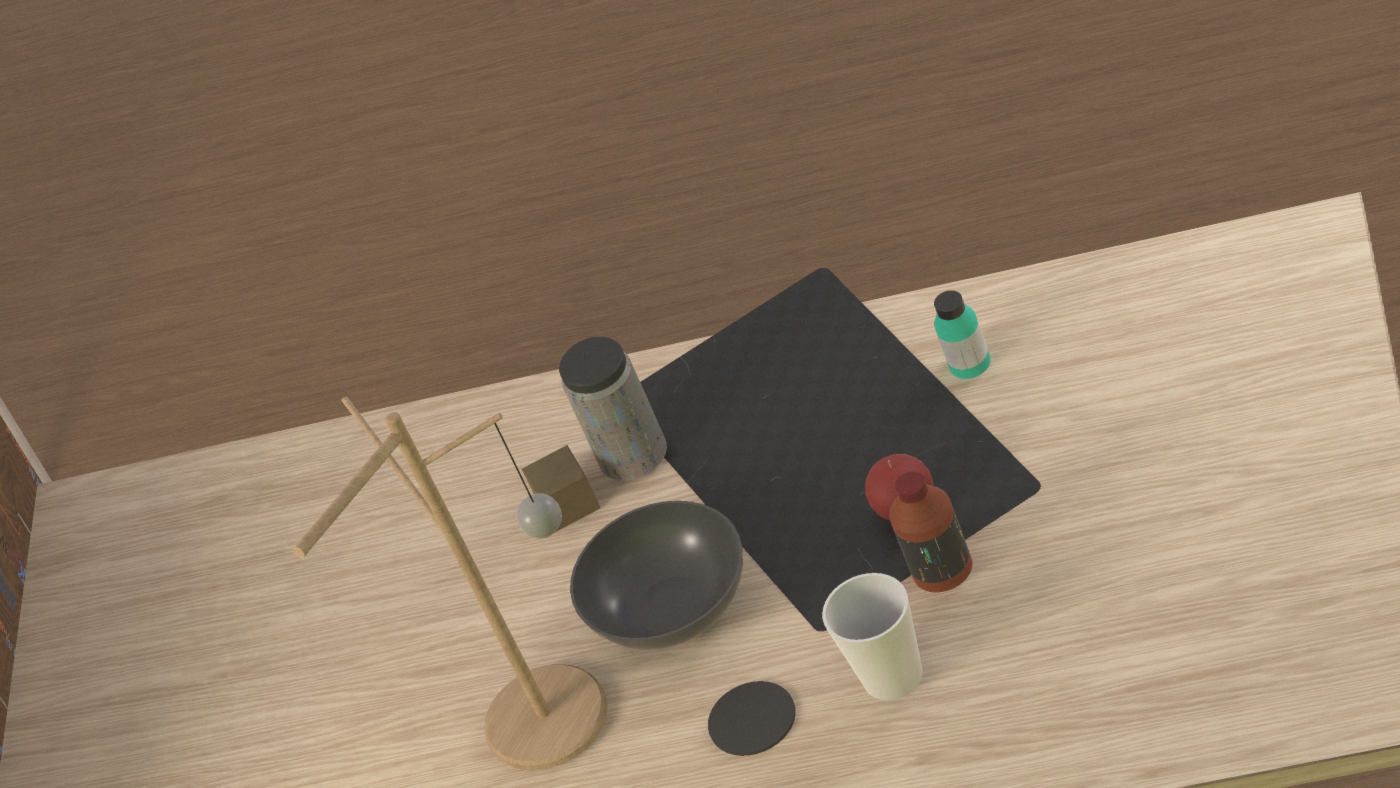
**Question:** Depth estimate for pixel (658, 609), please. Give it in cm.
**Answer:** 403

**Question:** how far away is the coaster at pixel (751, 718) from the jar at pixel (612, 408)
Give it in cm.
**Answer:** 38

**Question:** What distance separates the bottle at pixel (960, 336) from the camera? Give it in cm.
**Answer:** 409

**Question:** How far from the camera would you say the cup at pixel (875, 633) is? Give it in cm.
**Answer:** 389

**Question:** Measure how far the bottle at pixel (960, 336) and the cup at pixel (875, 633) are from each other. Give it in cm.
**Answer:** 37

**Question:** How far is the jar at pixel (612, 408) from me, looking through this camera? Give it in cm.
**Answer:** 409

